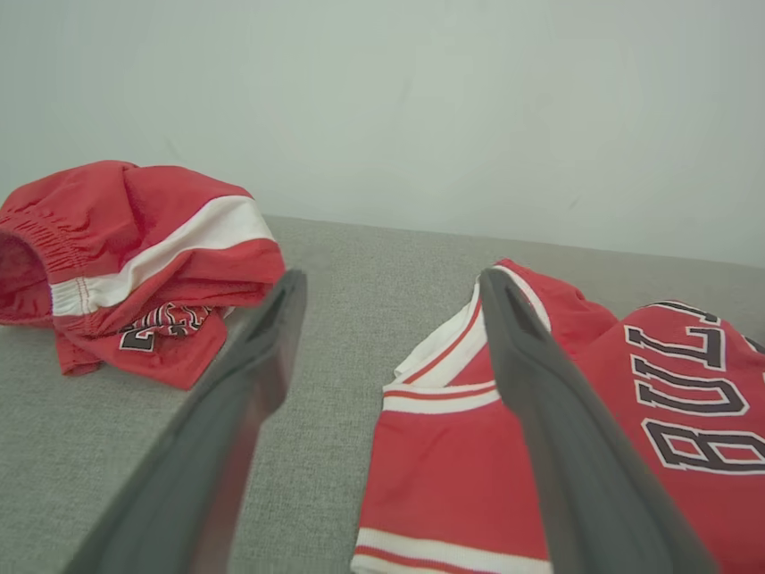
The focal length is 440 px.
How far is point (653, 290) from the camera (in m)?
0.402
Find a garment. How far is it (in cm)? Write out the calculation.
Pixel: (123, 249)
Opposite edges: (110, 364), (134, 165)
Span in the image = sqrt((134 - 110)^2 + (364 - 165)^2) = 200 px
Actual span: about 11.9 cm
Depth = focal length * actual span / span in the image = 440 * 11.9 / 200 = 26.2 cm
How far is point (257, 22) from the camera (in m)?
0.539
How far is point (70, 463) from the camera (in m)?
0.205
